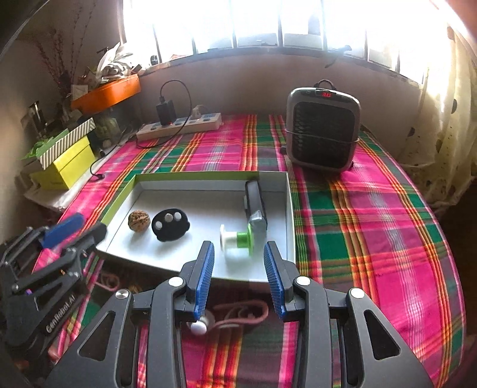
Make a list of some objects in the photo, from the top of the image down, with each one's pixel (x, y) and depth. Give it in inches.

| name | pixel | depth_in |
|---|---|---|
| orange tray | [100, 99] | 15.1 |
| black power adapter | [166, 113] | 17.5 |
| white power strip | [210, 122] | 17.2 |
| black portable heater | [323, 125] | 9.0 |
| white shallow box | [209, 200] | 10.1 |
| black oval object | [173, 230] | 8.1 |
| green and white spool | [228, 239] | 7.0 |
| pink cable | [110, 282] | 6.3 |
| pink cable | [240, 308] | 5.5 |

